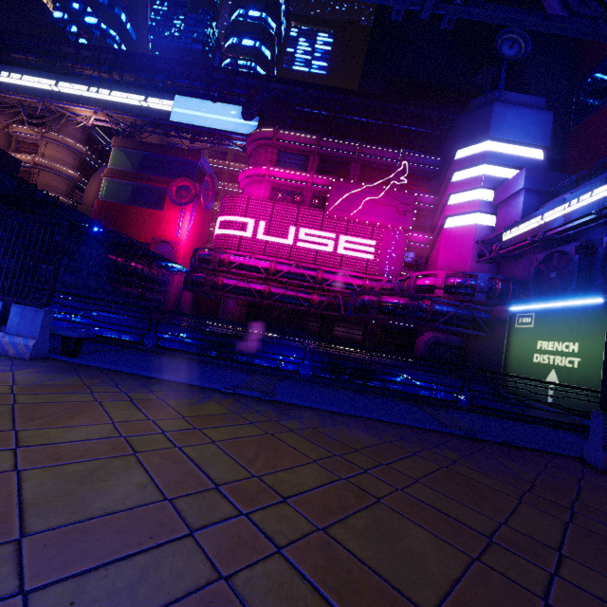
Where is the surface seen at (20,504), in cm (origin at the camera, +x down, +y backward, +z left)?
(139, -210, 196)

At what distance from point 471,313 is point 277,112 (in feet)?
103

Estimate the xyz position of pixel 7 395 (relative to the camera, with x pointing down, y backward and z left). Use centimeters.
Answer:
(120, -393, 384)

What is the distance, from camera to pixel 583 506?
3791 mm

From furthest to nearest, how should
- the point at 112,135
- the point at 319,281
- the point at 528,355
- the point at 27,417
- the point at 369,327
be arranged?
the point at 112,135 → the point at 369,327 → the point at 319,281 → the point at 528,355 → the point at 27,417

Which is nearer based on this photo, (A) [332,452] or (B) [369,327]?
(A) [332,452]

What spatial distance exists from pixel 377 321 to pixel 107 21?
95828 mm

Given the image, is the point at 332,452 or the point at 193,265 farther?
the point at 193,265

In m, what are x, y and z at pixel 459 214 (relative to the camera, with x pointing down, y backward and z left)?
(-9.09, -31.09, -15.98)

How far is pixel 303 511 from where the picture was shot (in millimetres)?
2617

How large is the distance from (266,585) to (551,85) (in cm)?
5184

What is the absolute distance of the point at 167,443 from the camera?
343 centimetres

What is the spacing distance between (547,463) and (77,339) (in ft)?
32.8

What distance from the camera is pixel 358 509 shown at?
2.80m

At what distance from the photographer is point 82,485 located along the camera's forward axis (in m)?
2.43

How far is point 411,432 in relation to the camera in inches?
227

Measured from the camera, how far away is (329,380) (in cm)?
994

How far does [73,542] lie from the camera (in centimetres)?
187

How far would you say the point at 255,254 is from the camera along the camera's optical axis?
3353 cm

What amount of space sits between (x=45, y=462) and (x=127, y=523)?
116cm

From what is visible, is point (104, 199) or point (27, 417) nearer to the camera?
point (27, 417)

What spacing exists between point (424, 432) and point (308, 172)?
1357 inches

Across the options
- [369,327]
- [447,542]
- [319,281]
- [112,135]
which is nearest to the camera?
[447,542]
